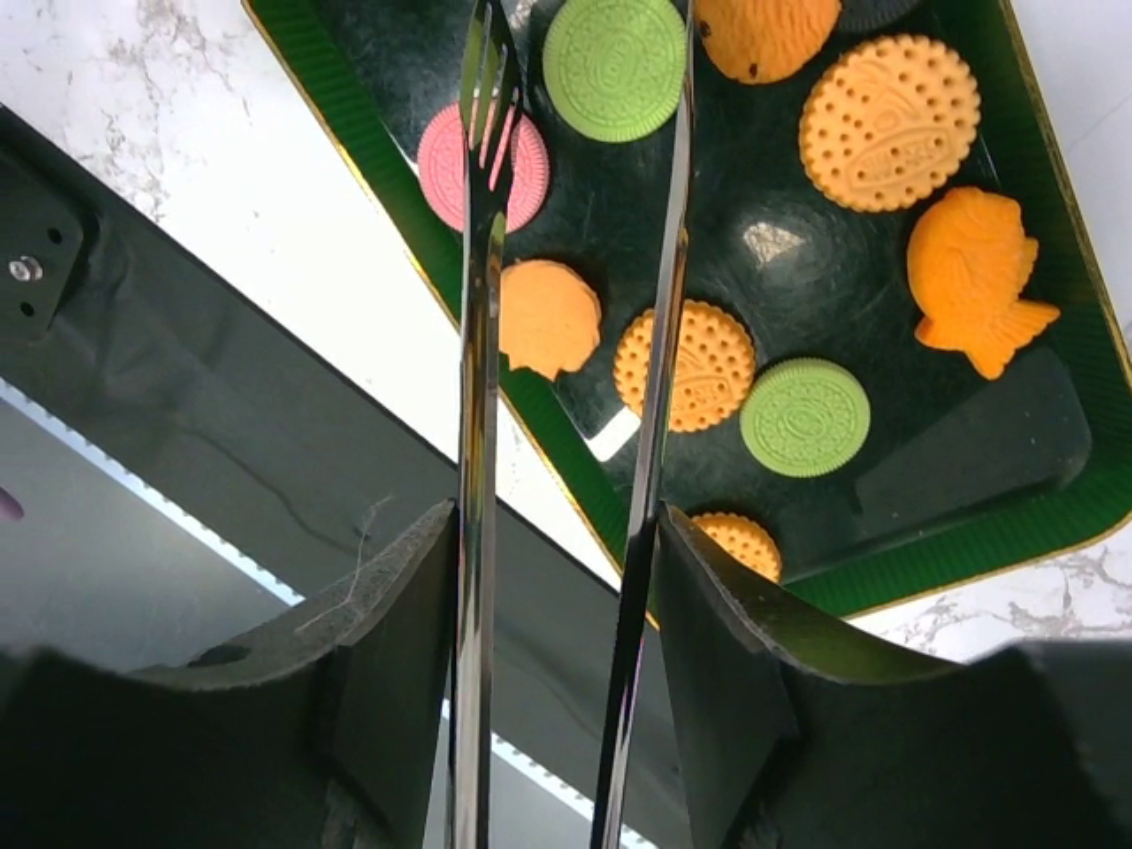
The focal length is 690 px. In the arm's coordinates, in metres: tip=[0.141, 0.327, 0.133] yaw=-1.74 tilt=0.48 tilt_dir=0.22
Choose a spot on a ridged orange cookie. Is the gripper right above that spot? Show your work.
Ridged orange cookie: at (890, 119)
Spot straight below the gripper: (615, 362)
Offset right in the image: about 0.078 m
Offset up in the image: about 0.079 m
Image right, in the arm's axes = (cos(yaw), sin(yaw)) = (cos(-1.74), sin(-1.74)) = (-0.168, -0.986)
Image up, in the arm's axes = (-sin(yaw), cos(yaw)) = (0.986, -0.168)
Move = offset right * image right + offset up * image up = 0.078 * (-0.168, -0.986) + 0.079 * (0.986, -0.168) = (0.065, -0.090) m
New position = tip + move = (0.141, 0.327) + (0.065, -0.090) = (0.206, 0.237) m
Length of the move = sqrt(0.065^2 + (-0.090)^2) = 0.111 m
Lined up (within 0.02 m)? 0.111 >= 0.02, so no
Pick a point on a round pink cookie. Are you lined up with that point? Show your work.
Round pink cookie: at (443, 142)
Spot straight below the gripper: (615, 362)
Offset right in the image: about -0.059 m
Offset up in the image: about 0.072 m
Image right, in the arm's axes = (cos(yaw), sin(yaw)) = (cos(-1.74), sin(-1.74)) = (-0.168, -0.986)
Image up, in the arm's axes = (-sin(yaw), cos(yaw)) = (0.986, -0.168)
Move = offset right * image right + offset up * image up = -0.059 * (-0.168, -0.986) + 0.072 * (0.986, -0.168) = (0.081, 0.046) m
New position = tip + move = (0.141, 0.327) + (0.081, 0.046) = (0.222, 0.373) m
Length of the move = sqrt(0.081^2 + 0.046^2) = 0.093 m
Lined up (within 0.02 m)? 0.093 >= 0.02, so no
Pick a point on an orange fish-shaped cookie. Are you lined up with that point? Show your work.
Orange fish-shaped cookie: at (973, 255)
Spot straight below the gripper: (615, 362)
Offset right in the image: about 0.107 m
Offset up in the image: about 0.042 m
Image right, in the arm's axes = (cos(yaw), sin(yaw)) = (cos(-1.74), sin(-1.74)) = (-0.168, -0.986)
Image up, in the arm's axes = (-sin(yaw), cos(yaw)) = (0.986, -0.168)
Move = offset right * image right + offset up * image up = 0.107 * (-0.168, -0.986) + 0.042 * (0.986, -0.168) = (0.023, -0.113) m
New position = tip + move = (0.141, 0.327) + (0.023, -0.113) = (0.164, 0.214) m
Length of the move = sqrt(0.023^2 + (-0.113)^2) = 0.115 m
Lined up (within 0.02 m)? 0.115 >= 0.02, so no
